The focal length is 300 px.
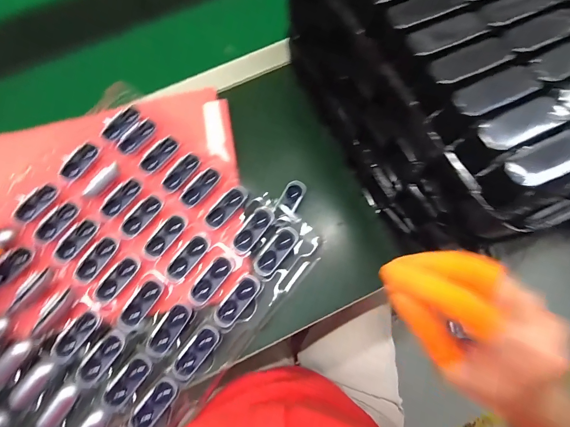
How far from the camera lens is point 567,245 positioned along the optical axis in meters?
1.08

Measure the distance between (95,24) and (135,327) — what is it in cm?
54.7

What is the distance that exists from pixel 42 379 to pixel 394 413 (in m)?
0.49

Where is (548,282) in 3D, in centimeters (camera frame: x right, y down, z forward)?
(98.5, 25.7, 111.6)

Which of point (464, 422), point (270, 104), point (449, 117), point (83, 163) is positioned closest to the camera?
point (449, 117)

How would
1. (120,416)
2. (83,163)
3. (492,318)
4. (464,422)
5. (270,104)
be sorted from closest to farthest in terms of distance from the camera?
(492,318)
(120,416)
(83,163)
(270,104)
(464,422)

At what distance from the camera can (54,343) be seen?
12.80 inches

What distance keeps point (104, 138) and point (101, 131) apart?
0.040 ft

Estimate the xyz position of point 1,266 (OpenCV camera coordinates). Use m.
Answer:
(-0.325, 0.060, 0.342)

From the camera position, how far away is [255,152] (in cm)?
51.2

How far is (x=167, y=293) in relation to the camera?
0.34 meters

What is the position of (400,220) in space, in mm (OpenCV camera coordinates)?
(119, 7, 308)

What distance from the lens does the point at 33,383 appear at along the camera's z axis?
0.32 meters

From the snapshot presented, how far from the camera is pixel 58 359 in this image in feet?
1.07

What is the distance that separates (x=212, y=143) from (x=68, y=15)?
39.4 centimetres

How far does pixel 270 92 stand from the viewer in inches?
18.55

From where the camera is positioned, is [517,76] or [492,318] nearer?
[492,318]

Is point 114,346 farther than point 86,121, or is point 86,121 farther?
point 86,121

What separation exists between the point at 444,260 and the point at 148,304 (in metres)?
0.31

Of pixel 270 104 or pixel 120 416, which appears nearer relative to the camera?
pixel 120 416

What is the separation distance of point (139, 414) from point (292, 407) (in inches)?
6.47

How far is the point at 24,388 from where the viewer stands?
0.32m

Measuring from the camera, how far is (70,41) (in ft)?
1.78
